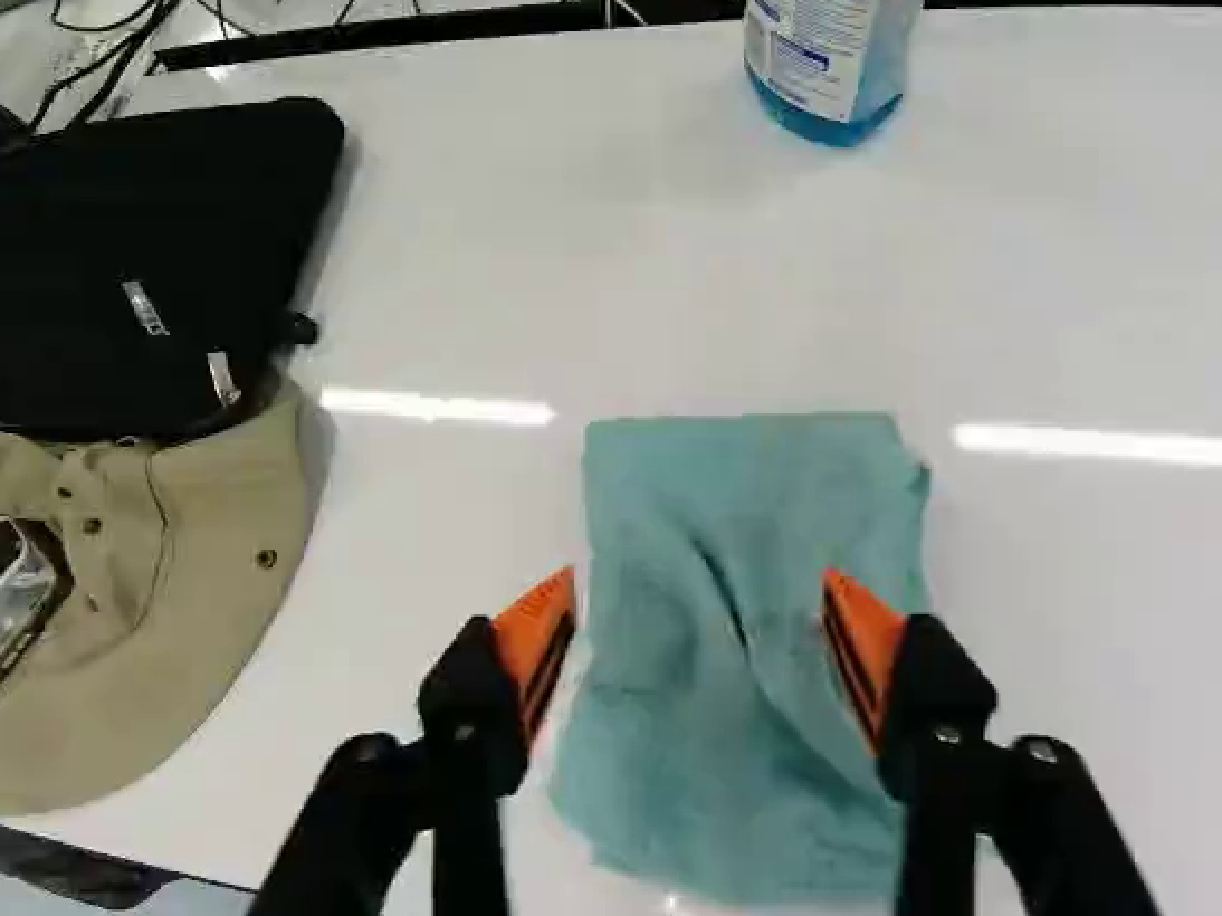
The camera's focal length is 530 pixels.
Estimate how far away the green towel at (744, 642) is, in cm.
24.2
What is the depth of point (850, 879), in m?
0.215
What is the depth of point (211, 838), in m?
0.260
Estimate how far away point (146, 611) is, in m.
0.295
